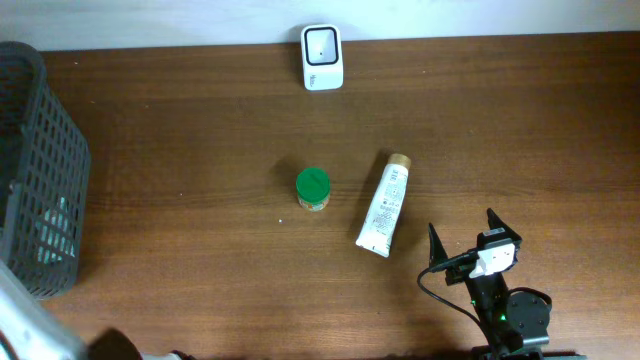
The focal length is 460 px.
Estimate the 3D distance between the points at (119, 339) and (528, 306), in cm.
49.9
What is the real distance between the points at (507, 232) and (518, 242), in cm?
2.2
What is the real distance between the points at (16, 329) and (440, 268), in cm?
55.9
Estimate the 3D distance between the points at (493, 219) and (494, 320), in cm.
17.4
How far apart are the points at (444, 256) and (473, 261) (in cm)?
4.3
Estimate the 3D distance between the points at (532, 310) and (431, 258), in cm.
19.0
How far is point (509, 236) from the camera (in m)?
0.715
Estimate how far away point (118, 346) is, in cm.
45.8
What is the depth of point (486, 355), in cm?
65.0
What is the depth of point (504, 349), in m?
0.624
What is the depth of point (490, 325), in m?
0.669
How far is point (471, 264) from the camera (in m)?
0.696
